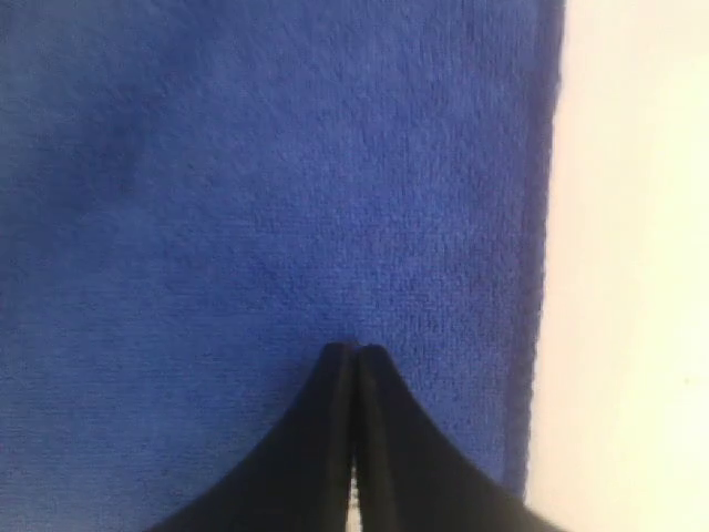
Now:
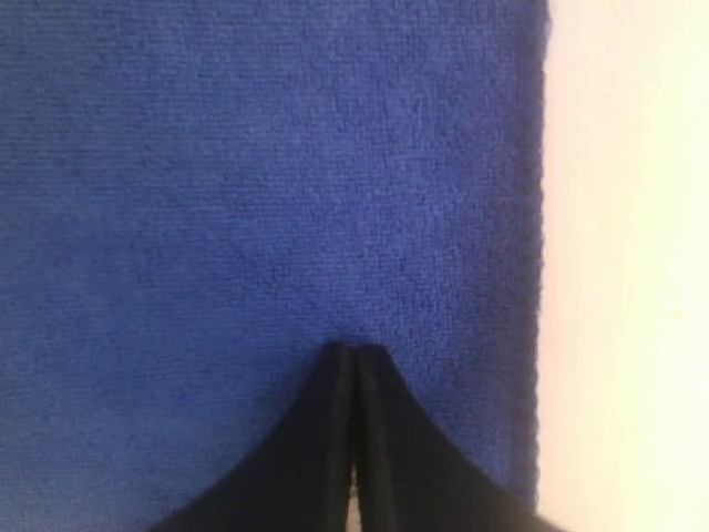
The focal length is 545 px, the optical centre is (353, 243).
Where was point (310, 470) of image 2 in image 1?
on the gripper
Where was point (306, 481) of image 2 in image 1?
on the gripper
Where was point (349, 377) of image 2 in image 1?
on the gripper
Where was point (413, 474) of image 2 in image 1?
on the gripper
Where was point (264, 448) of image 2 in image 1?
on the gripper
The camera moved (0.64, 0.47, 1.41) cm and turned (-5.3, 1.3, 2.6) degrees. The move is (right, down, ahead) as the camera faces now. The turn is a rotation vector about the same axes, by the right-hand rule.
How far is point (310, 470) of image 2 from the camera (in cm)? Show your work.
Match in image 1: it moves with the camera, so can't triangulate
Estimated depth ≈ 7.1 cm
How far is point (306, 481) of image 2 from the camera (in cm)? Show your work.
Match in image 1: it moves with the camera, so can't triangulate
Estimated depth ≈ 6.8 cm
